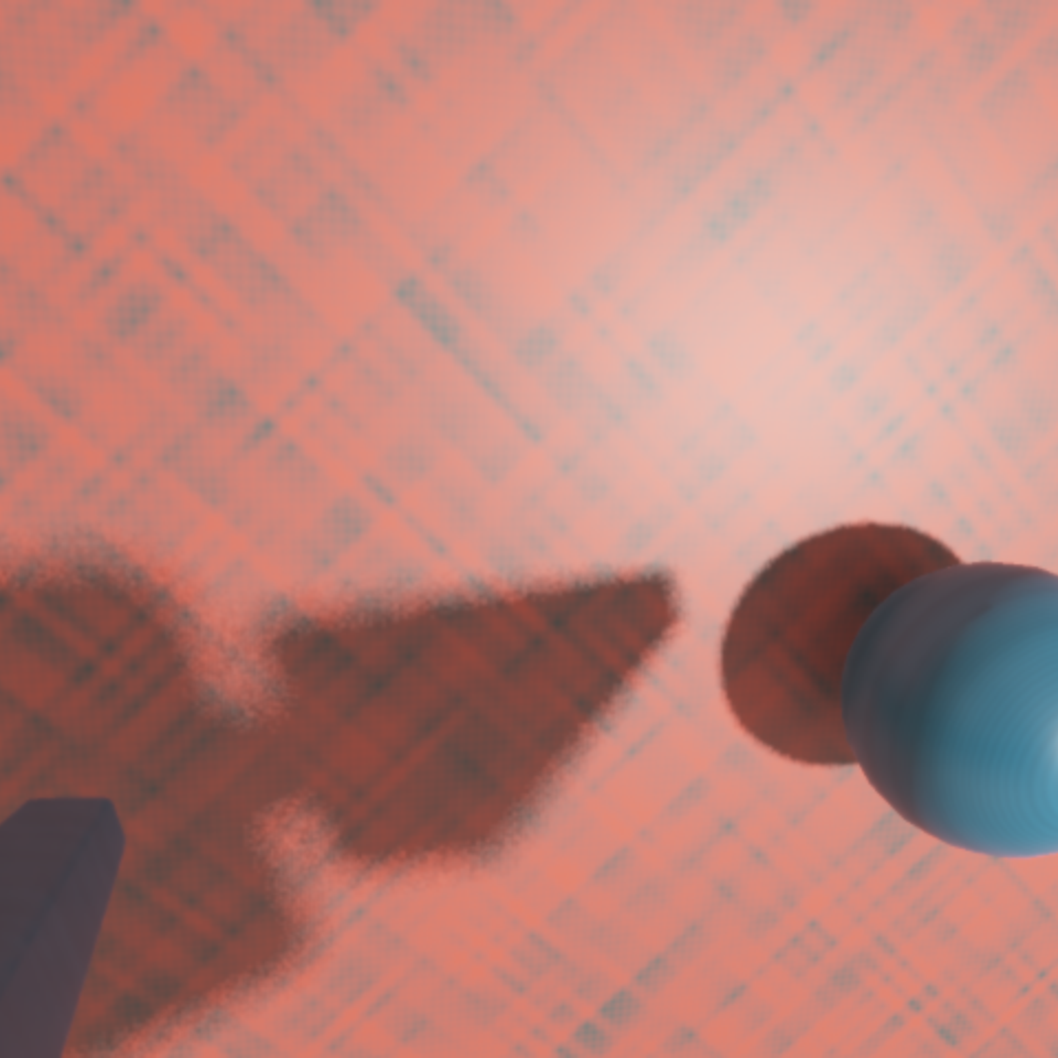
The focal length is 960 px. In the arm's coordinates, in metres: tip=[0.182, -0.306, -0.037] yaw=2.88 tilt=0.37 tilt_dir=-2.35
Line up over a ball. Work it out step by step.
Ball: at (1003, 708)
Going straight down, the gripper lands at: (515, 633)
Error right in the picture ≈ 0.052 m
Error up in the picture ≈ 0.000 m
Picture right, in the arm's axes = (cos(yaw), sin(yaw)) = (cos(2.88), sin(2.88)) = (-0.966, 0.259)
Picture up, in the arm's axes = (-sin(yaw), cos(yaw)) = (-0.259, -0.966)
Move = error right · picture right + error up · picture up = 0.052 · (-0.966, 0.259) + 0.000 · (-0.259, -0.966) = (-0.050, 0.013) m
Target = tip + move = (0.182, -0.306) + (-0.050, 0.013) = (0.132, -0.293) m
Length of the move = √((-0.050)² + 0.013²) = 0.052 m
Lined up before the move (within 0.02 m)? 0.052 ≥ 0.02, so no
